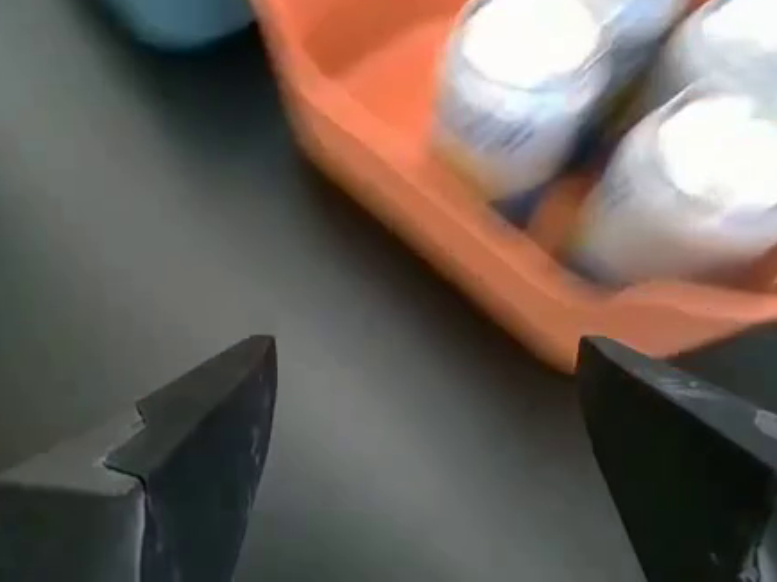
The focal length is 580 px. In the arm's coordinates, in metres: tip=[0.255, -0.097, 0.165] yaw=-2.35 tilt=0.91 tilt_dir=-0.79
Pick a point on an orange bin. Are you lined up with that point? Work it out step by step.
Orange bin: at (382, 172)
Where the gripper would land if lowered vertically: (388, 511)
Gap right in the picture ≈ -0.003 m
Gap up in the picture ≈ 0.139 m
Picture right, in the arm's axes = (cos(yaw), sin(yaw)) = (cos(-2.35), sin(-2.35)) = (-0.703, -0.711)
Picture up, in the arm's axes = (-sin(yaw), cos(yaw)) = (0.711, -0.703)
Move = gap right × picture right + gap up × picture up = -0.003 × (-0.703, -0.711) + 0.139 × (0.711, -0.703) = (0.101, -0.096) m
Goal = tip + move = (0.255, -0.097) + (0.101, -0.096) = (0.356, -0.193) m
Length of the move = √(0.101² + (-0.096)²) = 0.139 m
Lined up (within 0.02 m)? 0.139 ≥ 0.02, so no
